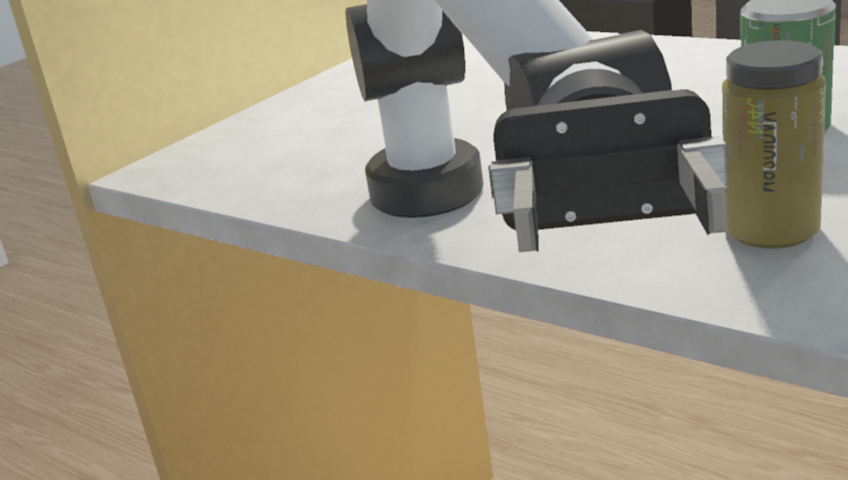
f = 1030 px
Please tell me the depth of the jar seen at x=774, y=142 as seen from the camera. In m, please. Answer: 0.673
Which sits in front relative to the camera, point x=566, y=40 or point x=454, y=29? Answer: point x=566, y=40
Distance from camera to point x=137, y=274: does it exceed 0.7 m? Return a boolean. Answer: True
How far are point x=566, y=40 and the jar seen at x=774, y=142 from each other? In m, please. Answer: 0.169
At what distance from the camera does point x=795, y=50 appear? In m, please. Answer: 0.678
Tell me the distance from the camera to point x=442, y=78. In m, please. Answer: 0.810
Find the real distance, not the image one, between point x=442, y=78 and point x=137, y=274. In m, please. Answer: 0.446
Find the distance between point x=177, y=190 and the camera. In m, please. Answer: 0.968
